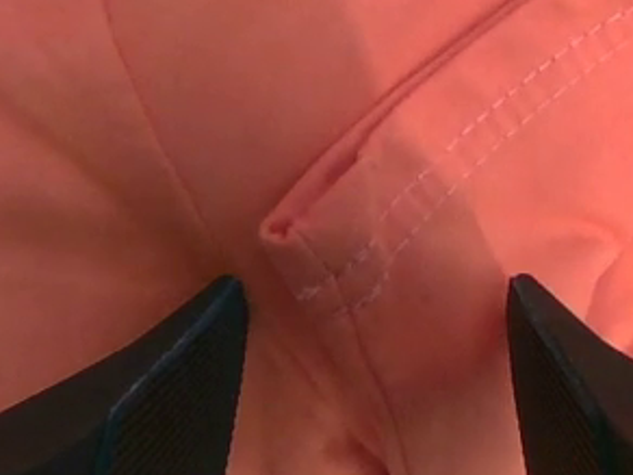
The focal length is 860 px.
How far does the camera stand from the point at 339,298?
146 mm

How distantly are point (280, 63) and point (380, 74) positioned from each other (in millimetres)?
17

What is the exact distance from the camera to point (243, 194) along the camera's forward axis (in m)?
0.144

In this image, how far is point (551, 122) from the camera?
14.8 cm

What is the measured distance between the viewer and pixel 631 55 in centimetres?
14.9

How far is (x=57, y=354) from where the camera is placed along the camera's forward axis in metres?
0.148

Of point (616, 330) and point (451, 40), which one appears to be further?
point (616, 330)

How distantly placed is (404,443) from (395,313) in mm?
25

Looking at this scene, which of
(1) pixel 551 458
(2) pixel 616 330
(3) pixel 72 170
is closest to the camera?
(1) pixel 551 458

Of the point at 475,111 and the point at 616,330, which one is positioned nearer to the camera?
the point at 475,111

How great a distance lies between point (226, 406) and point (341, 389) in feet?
0.103

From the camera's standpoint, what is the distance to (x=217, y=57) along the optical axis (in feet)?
0.445

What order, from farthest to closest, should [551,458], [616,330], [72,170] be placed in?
[616,330] > [72,170] > [551,458]

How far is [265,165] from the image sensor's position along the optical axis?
143mm

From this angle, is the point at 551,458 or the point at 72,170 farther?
the point at 72,170

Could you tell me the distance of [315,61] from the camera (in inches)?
5.48

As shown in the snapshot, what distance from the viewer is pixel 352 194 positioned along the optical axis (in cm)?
14.2

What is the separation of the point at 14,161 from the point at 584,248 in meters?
0.101

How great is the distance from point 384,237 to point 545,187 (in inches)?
1.26

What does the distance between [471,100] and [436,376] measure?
1.94 inches

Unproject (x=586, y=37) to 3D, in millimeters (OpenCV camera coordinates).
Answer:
(48, -35, 146)

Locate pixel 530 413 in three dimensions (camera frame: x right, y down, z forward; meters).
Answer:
(0.030, 0.024, 0.118)

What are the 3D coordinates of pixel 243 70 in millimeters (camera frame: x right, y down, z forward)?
(-11, -27, 137)
